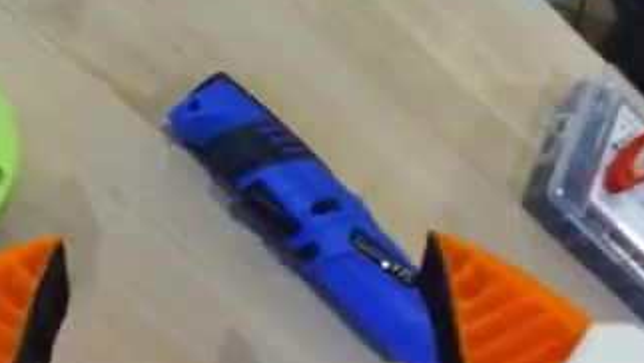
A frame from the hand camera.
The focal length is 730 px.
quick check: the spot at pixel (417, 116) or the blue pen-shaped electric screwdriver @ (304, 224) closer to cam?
The blue pen-shaped electric screwdriver @ (304, 224) is nearer the lens.

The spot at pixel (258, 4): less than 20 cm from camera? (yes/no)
No.

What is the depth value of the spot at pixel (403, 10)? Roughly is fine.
Depth: 51 cm.

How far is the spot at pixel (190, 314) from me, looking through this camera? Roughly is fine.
Depth: 36 cm.

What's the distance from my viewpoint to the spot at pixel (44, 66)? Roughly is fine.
Looks like 35 cm.

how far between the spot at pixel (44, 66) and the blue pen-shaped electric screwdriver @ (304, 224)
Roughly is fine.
Roughly 15 cm.

